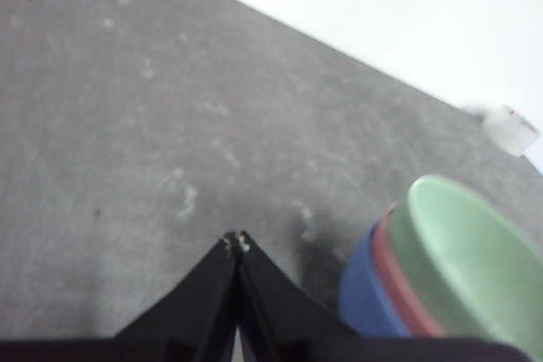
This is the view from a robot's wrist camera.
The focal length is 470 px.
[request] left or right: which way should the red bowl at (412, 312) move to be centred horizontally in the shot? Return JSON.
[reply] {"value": "left"}
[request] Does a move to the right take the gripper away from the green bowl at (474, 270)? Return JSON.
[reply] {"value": false}
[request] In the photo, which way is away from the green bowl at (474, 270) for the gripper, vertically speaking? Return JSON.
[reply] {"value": "up"}
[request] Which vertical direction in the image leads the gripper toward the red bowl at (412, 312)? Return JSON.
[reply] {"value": "down"}
